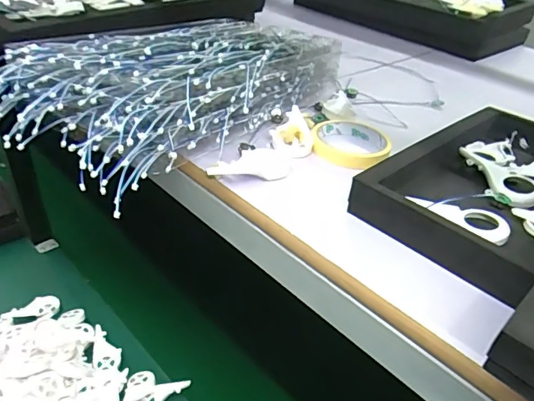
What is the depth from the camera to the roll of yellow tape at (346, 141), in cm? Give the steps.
Edges: (311, 133), (390, 153)
Real span across the view ≈ 9.3 cm
Apparent span = sqrt((390 - 311)^2 + (153 - 133)^2) = 81 px
Focal length ≈ 450 px
Depth = focal length * real span / apparent span = 450 * 9.3 / 81 = 51.7 cm
